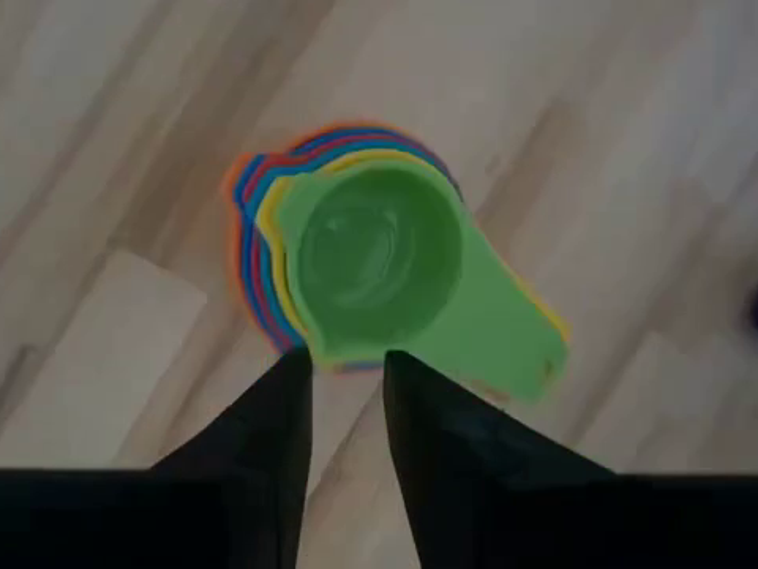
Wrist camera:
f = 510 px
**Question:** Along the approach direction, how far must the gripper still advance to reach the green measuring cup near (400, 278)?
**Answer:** approximately 0.070 m

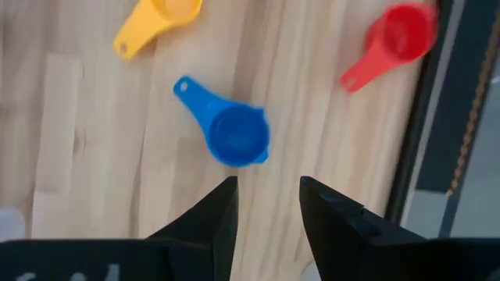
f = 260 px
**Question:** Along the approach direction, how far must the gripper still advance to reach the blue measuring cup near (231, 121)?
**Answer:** approximately 0.230 m

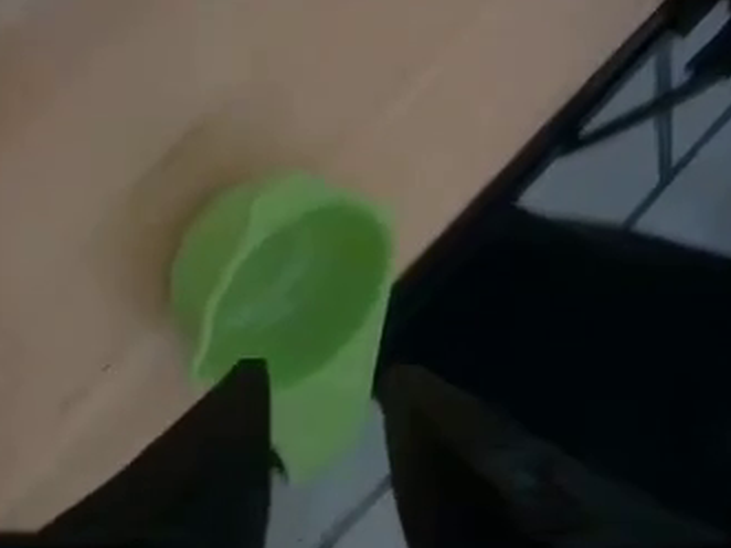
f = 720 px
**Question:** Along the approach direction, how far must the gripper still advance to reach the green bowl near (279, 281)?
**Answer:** approximately 0.108 m

